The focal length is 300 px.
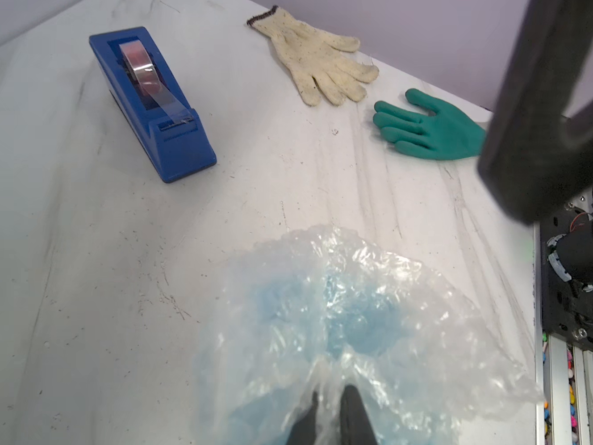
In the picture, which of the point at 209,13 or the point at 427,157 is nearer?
the point at 427,157

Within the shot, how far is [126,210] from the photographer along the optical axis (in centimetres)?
33.4

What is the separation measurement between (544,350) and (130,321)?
0.43 metres

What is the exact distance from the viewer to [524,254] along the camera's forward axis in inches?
13.88

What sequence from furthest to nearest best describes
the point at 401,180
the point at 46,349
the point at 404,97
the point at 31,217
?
1. the point at 404,97
2. the point at 401,180
3. the point at 31,217
4. the point at 46,349

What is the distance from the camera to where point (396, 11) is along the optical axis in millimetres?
505

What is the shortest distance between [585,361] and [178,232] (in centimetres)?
46.7

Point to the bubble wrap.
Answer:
(402, 284)

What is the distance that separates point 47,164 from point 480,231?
1.641ft

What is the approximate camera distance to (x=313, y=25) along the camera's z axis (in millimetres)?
583

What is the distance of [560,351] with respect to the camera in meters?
0.30

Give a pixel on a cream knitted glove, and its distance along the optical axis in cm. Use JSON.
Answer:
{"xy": [317, 56], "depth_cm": 49.3}

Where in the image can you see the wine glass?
(298, 302)

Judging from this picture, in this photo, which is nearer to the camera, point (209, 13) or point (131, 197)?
point (131, 197)

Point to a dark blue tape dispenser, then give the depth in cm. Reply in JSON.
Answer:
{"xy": [151, 107], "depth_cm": 32.9}

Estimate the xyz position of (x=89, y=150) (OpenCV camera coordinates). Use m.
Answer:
(-0.221, -0.072, 0.365)

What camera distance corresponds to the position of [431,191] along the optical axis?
1.263 ft

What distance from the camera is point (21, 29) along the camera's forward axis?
1.467 feet

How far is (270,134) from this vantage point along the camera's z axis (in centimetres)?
40.4

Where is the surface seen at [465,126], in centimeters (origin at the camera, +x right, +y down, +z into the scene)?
(26.7, -14.2, 44.4)

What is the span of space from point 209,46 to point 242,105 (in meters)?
0.12
